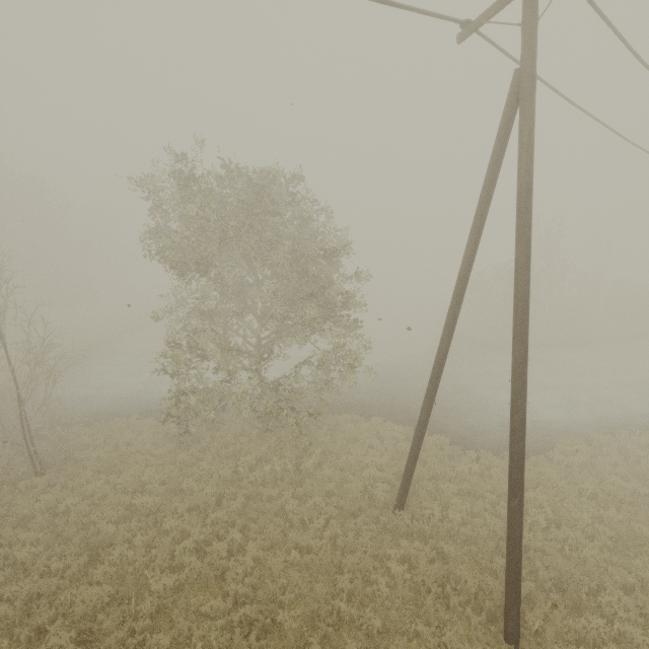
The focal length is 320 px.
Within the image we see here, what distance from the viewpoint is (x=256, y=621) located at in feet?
23.4

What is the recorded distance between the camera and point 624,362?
22891mm

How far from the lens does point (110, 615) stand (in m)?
7.43

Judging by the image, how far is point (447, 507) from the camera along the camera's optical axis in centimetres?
1032

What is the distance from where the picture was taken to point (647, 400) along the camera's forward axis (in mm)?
17250

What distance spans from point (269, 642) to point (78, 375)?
23.6 m

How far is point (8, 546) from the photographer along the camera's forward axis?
9.23 meters

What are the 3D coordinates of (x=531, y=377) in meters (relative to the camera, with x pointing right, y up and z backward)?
(13.17, -3.38, -20.61)

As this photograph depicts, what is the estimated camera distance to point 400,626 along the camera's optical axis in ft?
22.5

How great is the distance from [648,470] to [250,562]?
1349cm

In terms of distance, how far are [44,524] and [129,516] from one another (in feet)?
7.82

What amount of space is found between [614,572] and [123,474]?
1473 cm

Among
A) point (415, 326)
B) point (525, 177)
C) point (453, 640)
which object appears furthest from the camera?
point (415, 326)

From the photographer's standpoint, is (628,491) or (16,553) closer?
(16,553)

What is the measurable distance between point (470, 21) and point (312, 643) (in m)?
12.7

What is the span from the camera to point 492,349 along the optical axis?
2633 centimetres

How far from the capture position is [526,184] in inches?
205

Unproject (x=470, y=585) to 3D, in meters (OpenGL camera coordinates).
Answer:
(3.34, -5.99, -7.45)

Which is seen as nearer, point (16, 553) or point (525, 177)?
point (525, 177)

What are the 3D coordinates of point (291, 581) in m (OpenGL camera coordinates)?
(-0.81, -6.31, -7.96)

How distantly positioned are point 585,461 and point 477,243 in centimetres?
1119

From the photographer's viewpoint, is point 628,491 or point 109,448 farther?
point 109,448

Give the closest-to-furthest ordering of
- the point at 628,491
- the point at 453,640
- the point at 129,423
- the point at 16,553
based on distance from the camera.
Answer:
the point at 453,640, the point at 16,553, the point at 628,491, the point at 129,423
